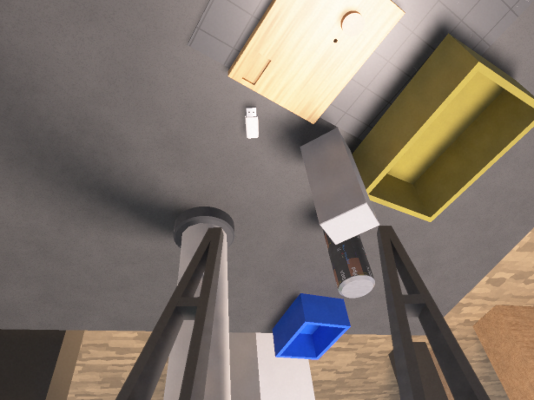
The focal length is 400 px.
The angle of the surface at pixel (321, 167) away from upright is 0 degrees.
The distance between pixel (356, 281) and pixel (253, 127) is 246 millimetres.
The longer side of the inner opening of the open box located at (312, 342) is 127 millimetres.
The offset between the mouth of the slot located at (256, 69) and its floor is 4 millimetres.
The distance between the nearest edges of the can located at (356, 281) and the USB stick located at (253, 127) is 187 millimetres.
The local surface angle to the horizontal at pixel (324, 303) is 90 degrees.
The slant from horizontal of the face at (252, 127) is 0 degrees.
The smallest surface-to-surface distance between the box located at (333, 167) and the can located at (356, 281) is 95 millimetres.
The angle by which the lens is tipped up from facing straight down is 44 degrees.
